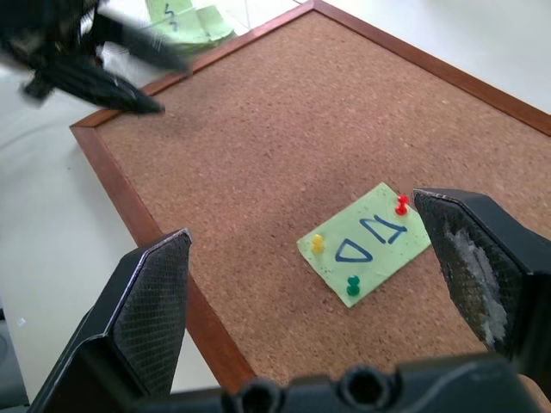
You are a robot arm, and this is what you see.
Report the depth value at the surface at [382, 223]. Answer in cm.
22.3
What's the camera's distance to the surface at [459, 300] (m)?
0.082
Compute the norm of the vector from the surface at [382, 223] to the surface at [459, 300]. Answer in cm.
14.4
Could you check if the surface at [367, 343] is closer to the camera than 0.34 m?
Yep.
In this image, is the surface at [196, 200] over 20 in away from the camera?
Nope.
